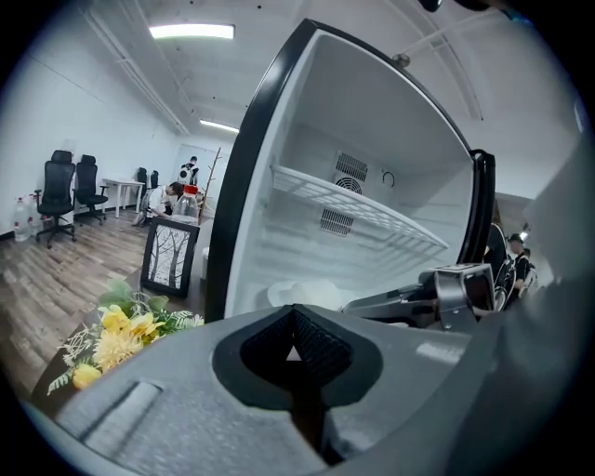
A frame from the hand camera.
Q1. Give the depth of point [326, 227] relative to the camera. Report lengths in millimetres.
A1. Approximately 343 mm.

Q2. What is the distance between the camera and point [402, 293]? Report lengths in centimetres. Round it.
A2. Approximately 14 cm.

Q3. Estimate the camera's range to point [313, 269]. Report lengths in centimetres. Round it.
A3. Approximately 36 cm.

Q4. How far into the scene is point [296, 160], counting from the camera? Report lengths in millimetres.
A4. Approximately 294 mm.

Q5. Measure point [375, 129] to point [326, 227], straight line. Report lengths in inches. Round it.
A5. Approximately 10 in.

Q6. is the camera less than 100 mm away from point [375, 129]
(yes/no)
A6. No.

